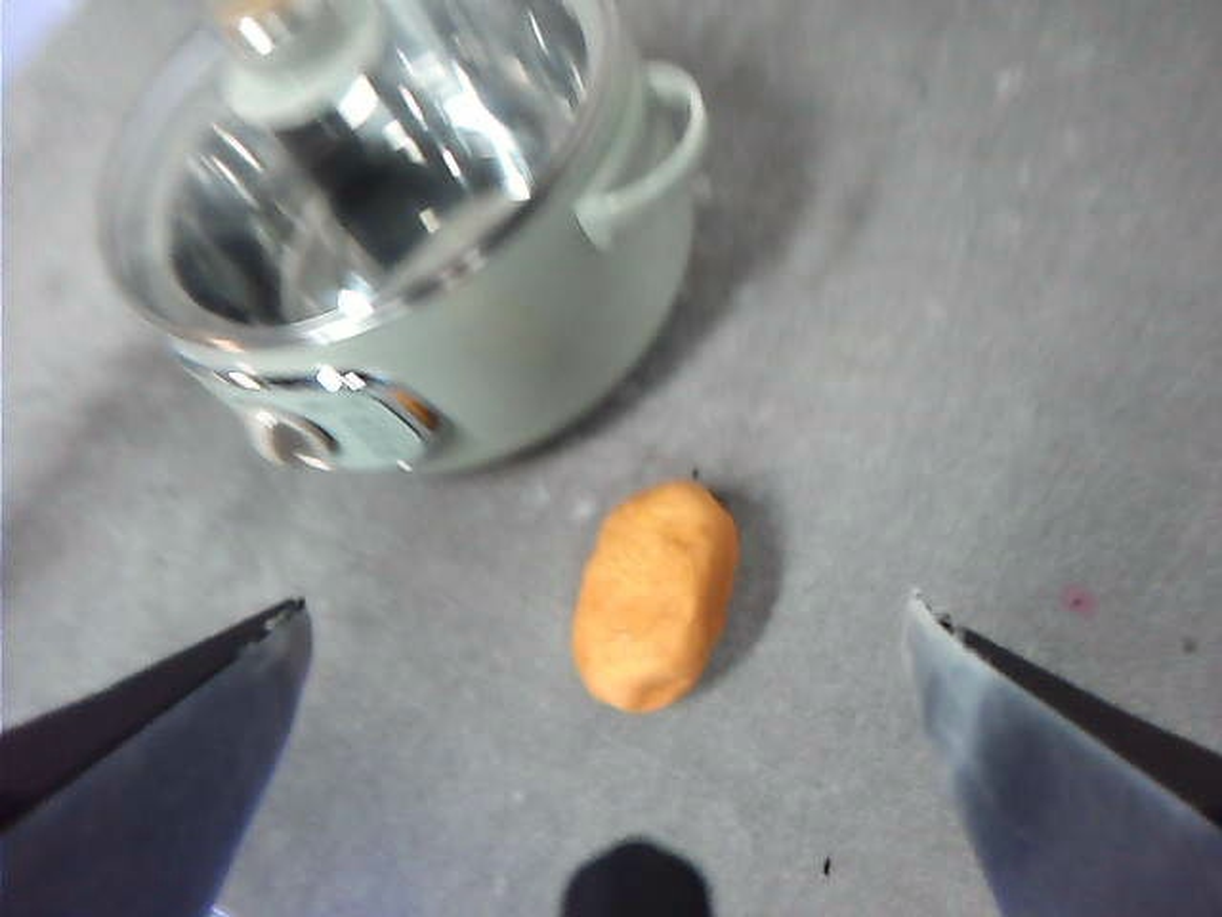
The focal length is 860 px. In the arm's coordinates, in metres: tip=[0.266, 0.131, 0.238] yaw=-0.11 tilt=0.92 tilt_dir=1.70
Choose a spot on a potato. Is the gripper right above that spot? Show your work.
Potato: at (657, 597)
Where the gripper would land: (793, 810)
Error right in the image ≈ -0.037 m
Error up in the image ≈ 0.066 m
Image right, in the arm's axes = (cos(yaw), sin(yaw)) = (cos(-0.11), sin(-0.11)) = (0.994, -0.110)
Image up, in the arm's axes = (-sin(yaw), cos(yaw)) = (0.110, 0.994)
Move = error right × image right + error up × image up = -0.037 × (0.994, -0.110) + 0.066 × (0.110, 0.994) = (-0.030, 0.070) m
New position = tip + move = (0.266, 0.131) + (-0.030, 0.070) = (0.236, 0.201) m
Distance to move = √((-0.030)² + 0.070²) = 0.076 m
Lined up (within 0.02 m)? 0.076 ≥ 0.02, so no
